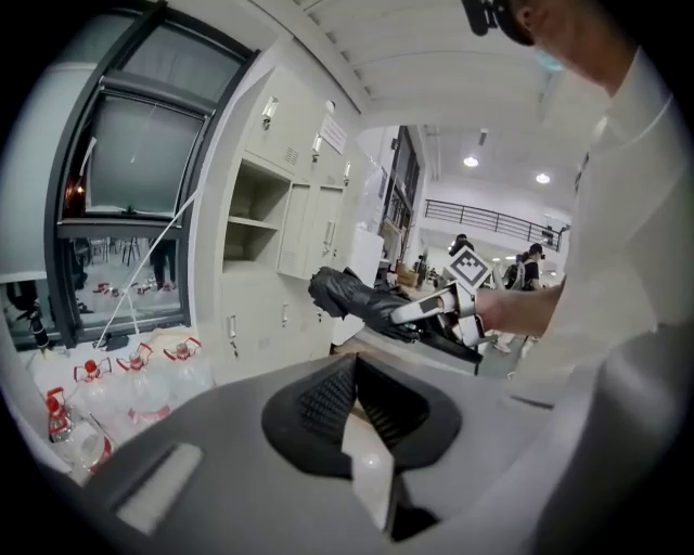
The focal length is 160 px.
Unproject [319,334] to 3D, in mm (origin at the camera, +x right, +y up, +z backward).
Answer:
(-220, -440, -1162)

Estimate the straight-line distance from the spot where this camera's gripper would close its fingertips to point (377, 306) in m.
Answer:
0.175

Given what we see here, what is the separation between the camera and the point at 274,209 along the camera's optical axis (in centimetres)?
74.1

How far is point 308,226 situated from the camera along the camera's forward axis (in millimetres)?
675

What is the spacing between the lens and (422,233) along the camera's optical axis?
20.894 feet

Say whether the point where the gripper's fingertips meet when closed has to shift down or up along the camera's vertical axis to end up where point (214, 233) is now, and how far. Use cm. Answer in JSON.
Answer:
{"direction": "up", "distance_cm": 20.4}

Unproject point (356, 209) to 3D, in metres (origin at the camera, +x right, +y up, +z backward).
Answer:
(0.053, 0.482, -1.148)

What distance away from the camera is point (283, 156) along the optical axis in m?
0.572

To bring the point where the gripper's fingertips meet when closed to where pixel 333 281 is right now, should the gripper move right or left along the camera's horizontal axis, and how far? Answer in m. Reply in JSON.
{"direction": "left", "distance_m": 0.037}

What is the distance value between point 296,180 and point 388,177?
8.142 ft

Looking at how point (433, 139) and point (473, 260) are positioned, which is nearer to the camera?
point (473, 260)

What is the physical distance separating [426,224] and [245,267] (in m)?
7.006

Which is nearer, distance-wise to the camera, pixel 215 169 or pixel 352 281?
pixel 352 281

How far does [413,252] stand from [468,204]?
3.038 m

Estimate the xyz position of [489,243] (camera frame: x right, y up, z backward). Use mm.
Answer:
(5395, 1231, -5084)

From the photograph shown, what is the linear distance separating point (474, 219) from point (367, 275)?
6.420m

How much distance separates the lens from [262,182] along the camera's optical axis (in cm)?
77.3

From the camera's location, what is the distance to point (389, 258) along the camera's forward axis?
3169mm

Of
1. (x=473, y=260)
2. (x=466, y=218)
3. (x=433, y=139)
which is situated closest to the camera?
(x=473, y=260)

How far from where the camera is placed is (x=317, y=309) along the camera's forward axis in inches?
42.12

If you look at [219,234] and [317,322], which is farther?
[317,322]

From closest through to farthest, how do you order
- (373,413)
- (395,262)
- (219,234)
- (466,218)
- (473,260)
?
1. (373,413)
2. (473,260)
3. (219,234)
4. (395,262)
5. (466,218)

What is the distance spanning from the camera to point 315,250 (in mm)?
687

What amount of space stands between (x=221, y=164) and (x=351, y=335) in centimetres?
160.4

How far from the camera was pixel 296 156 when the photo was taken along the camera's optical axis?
2.040 feet

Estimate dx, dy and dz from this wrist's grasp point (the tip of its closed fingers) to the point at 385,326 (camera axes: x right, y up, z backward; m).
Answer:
(0.056, -0.037, -0.164)

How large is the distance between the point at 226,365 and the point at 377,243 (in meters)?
1.489
